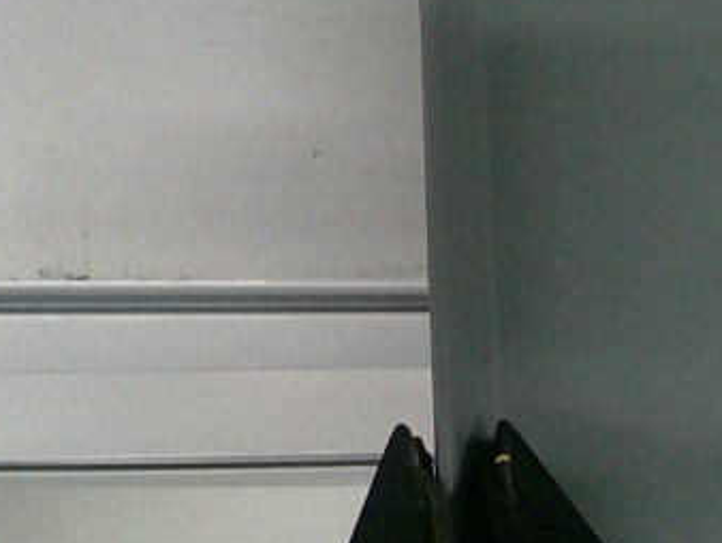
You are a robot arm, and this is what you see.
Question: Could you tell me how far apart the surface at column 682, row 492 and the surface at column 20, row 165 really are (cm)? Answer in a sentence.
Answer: The straight-line distance between the surface at column 682, row 492 and the surface at column 20, row 165 is 21.6 centimeters.

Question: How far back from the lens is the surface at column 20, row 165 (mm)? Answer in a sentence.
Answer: The depth of the surface at column 20, row 165 is 257 millimeters.

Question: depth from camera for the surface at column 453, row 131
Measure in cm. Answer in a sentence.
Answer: From the viewpoint of this photo, the surface at column 453, row 131 is 11.9 centimeters away.

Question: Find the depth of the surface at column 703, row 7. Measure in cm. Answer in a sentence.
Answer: Relative to the camera, the surface at column 703, row 7 sits at a depth of 11.7 centimeters.

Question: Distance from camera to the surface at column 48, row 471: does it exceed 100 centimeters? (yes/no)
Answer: No

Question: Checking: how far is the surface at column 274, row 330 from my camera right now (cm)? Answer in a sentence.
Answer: Relative to the camera, the surface at column 274, row 330 sits at a depth of 25.2 centimeters.

